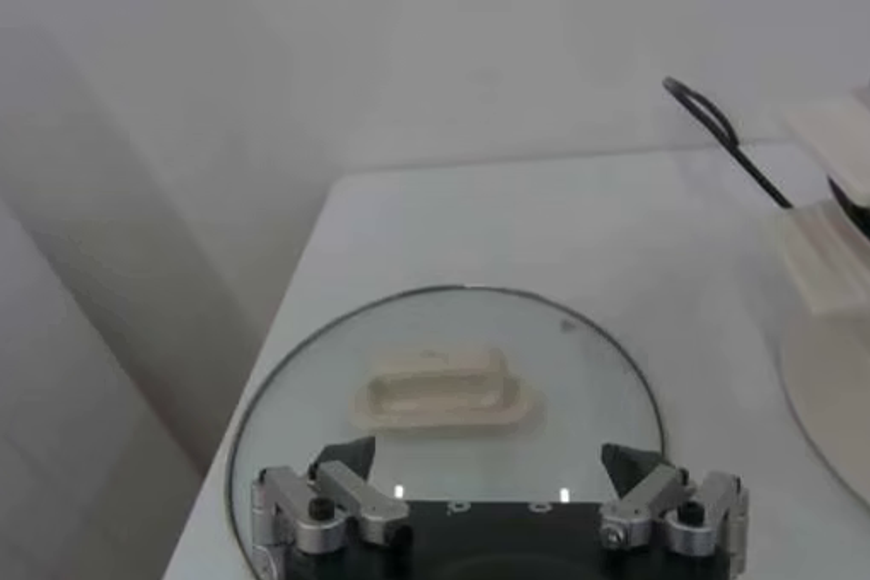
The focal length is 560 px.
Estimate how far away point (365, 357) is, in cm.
41.3
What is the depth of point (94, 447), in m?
0.60
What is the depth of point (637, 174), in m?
0.57
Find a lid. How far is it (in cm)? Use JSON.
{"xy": [527, 458], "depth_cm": 34.0}
